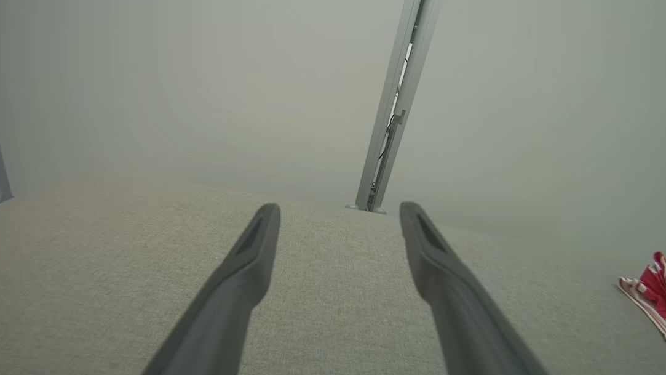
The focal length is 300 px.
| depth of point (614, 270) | 45.9 centimeters |
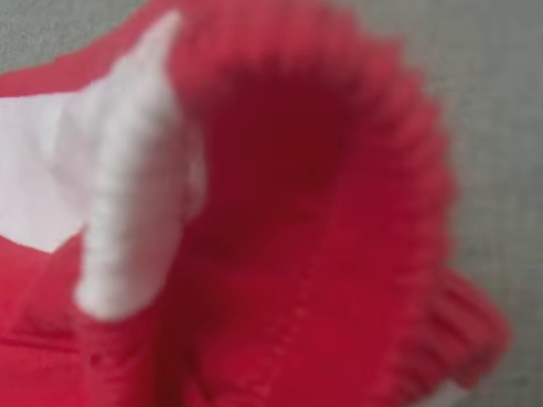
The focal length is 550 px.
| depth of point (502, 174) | 10.5 centimeters |
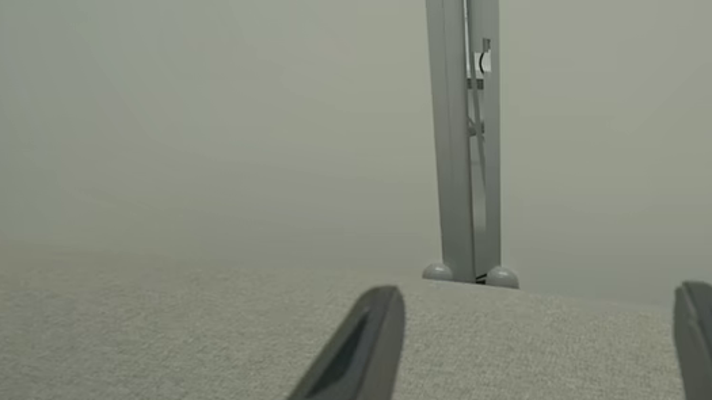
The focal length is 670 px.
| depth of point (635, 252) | 68.3 centimeters |
